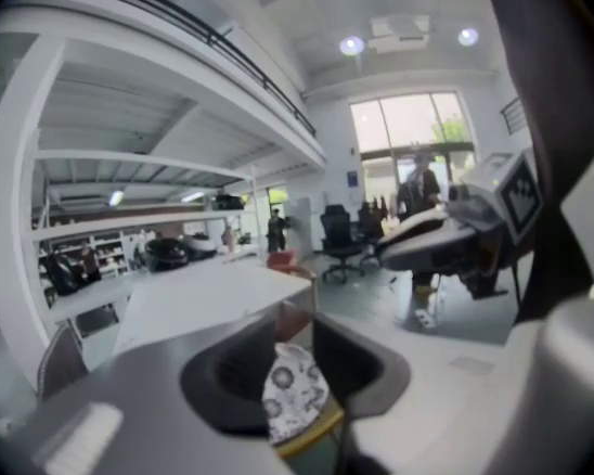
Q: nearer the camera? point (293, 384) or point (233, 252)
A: point (293, 384)
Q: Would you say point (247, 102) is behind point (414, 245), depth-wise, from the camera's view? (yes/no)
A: yes
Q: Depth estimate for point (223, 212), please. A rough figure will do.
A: 1.3 m
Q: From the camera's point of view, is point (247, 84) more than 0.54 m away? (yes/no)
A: yes
